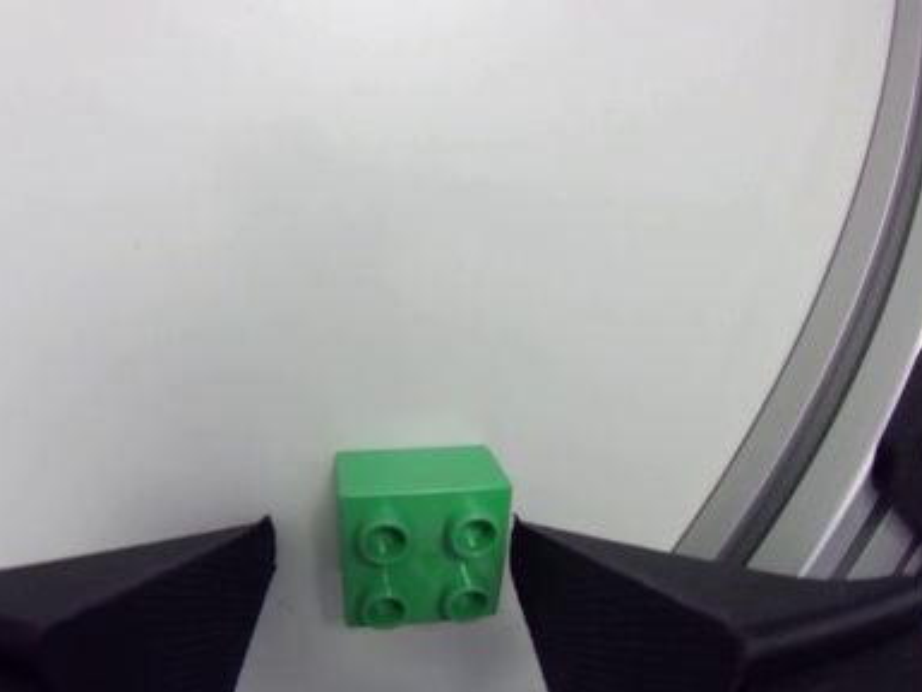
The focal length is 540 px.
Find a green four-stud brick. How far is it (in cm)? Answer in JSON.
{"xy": [423, 534], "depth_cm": 9.7}
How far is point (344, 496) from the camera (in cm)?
9.5
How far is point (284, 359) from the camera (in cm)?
10.5
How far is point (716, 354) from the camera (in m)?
0.12
